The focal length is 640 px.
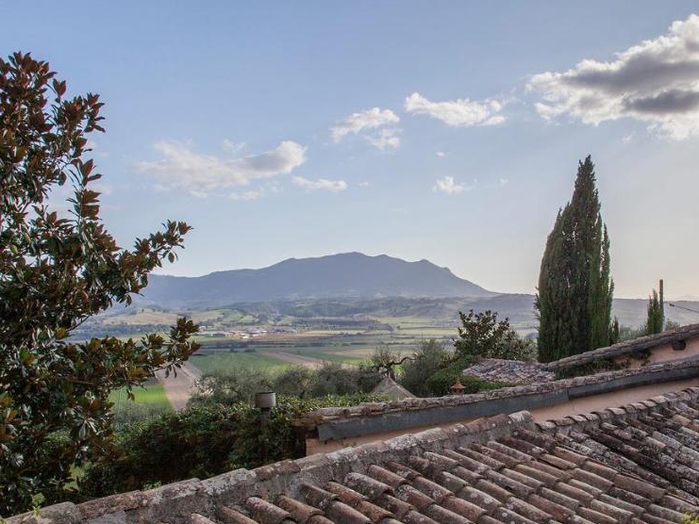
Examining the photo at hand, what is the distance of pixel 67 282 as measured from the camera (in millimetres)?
5023

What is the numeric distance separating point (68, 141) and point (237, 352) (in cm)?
3815

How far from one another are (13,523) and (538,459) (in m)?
3.51

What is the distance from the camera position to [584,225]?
23.2 meters

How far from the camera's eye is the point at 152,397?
3095 cm

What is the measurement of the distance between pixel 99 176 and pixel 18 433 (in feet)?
6.44

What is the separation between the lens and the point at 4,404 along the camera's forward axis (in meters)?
4.35

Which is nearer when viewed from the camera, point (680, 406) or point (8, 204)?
point (8, 204)

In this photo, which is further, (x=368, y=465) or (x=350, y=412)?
(x=350, y=412)

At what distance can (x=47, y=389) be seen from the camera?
491cm

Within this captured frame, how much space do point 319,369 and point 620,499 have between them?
68.3ft

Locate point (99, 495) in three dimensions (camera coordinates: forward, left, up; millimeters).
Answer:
(12714, 4646, -4450)

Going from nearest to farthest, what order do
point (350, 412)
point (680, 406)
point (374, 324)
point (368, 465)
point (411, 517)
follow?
point (411, 517) < point (368, 465) < point (680, 406) < point (350, 412) < point (374, 324)

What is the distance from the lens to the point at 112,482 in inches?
494

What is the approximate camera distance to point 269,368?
29342 millimetres

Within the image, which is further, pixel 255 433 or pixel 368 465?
pixel 255 433

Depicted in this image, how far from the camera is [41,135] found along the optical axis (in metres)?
5.28

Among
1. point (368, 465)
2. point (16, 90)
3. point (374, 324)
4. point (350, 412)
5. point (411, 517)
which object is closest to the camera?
point (411, 517)

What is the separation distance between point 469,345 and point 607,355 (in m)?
10.7

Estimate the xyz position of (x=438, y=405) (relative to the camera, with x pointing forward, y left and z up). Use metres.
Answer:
(8.43, -1.21, -1.95)

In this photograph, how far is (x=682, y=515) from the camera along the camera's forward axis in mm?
4139

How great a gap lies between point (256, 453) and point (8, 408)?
7.57m

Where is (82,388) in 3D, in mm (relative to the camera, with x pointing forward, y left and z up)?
(5034, 1937, -952)
